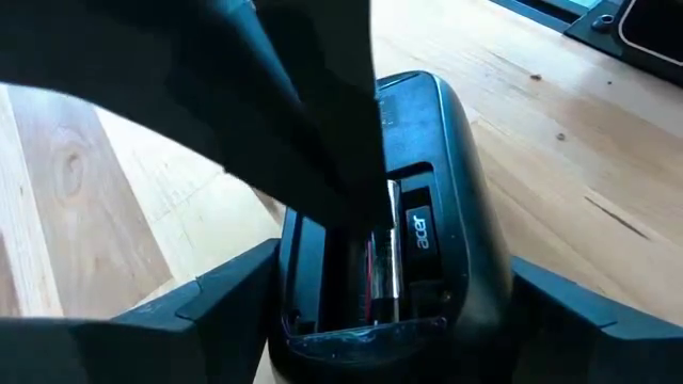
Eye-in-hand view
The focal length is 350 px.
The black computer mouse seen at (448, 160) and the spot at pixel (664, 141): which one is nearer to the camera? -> the black computer mouse seen at (448, 160)
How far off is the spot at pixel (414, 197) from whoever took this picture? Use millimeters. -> 88 millimeters
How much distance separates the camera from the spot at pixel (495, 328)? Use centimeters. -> 6.9 centimeters
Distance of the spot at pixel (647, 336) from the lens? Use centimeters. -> 4.8 centimeters
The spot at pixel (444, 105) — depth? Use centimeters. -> 10.2 centimeters
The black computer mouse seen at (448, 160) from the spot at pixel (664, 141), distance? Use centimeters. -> 8.0 centimeters
